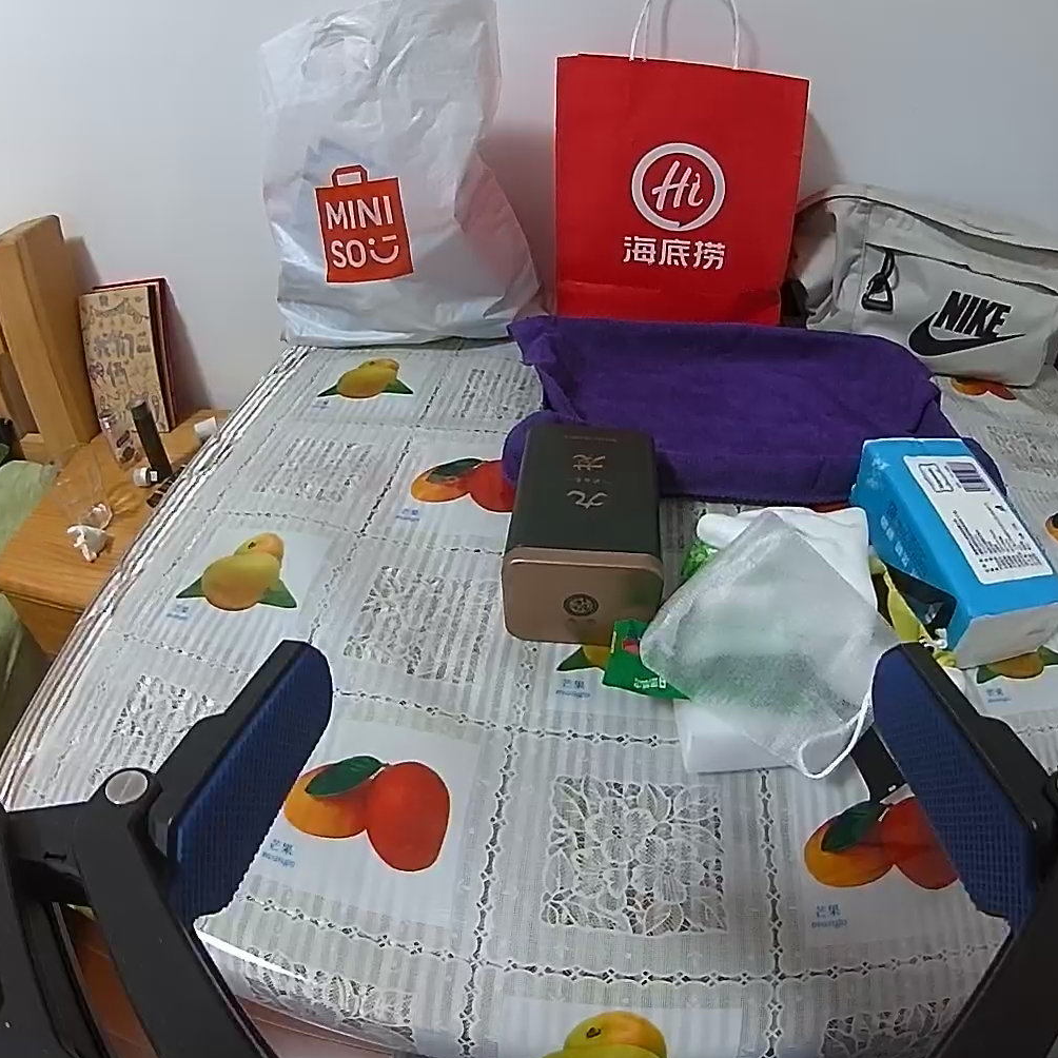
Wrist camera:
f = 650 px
If you measured from the camera, would the purple towel located at x=742, y=400 or the brown tin box located at x=584, y=537 be closer? -> The brown tin box
Check whether the brown tin box located at x=584, y=537 measures more than 4 centimetres from side to side. True or false? -> True
Of the fruit-print table located at x=615, y=848 and the red paper bag located at x=679, y=184, which sits deeper in the scene? -> The red paper bag
Please give distance of the white Miniso plastic bag located at x=384, y=195 from the brown tin box located at x=584, y=537. Answer in centimeters. -> 34.9 centimetres
How much is the distance from the fruit-print table located at x=615, y=848 to the red paper bag located at x=679, y=184, in centimeters? -> 52.8 centimetres
ok so the white Miniso plastic bag located at x=384, y=195 and the grey Nike bag located at x=942, y=290, which one is further away from the camera in this shot -> The grey Nike bag
How far is the grey Nike bag located at x=942, y=290 from the blue tissue pack located at x=958, y=537, in centimeters? -> 34.9 centimetres
